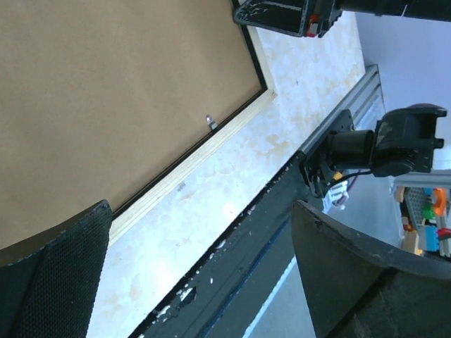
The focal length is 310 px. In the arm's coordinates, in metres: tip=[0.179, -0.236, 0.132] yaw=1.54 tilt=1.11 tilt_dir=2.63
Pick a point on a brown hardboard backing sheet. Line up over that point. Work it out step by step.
Brown hardboard backing sheet: at (60, 93)
Where the gripper would land: (97, 198)
Error right in the image: about -0.031 m
Error up in the image: about 0.076 m
Image right, in the arm's axes = (cos(yaw), sin(yaw)) = (cos(1.54), sin(1.54)) = (0.031, 1.000)
Image up, in the arm's axes = (-sin(yaw), cos(yaw)) = (-1.000, 0.031)
Move = error right * image right + error up * image up = -0.031 * (0.031, 1.000) + 0.076 * (-1.000, 0.031) = (-0.077, -0.029) m
Goal = tip + move = (0.179, -0.236) + (-0.077, -0.029) = (0.102, -0.265) m
Distance to move = sqrt((-0.077)^2 + (-0.029)^2) = 0.082 m
Already lined up (within 0.02 m)? 0.082 >= 0.02, so no
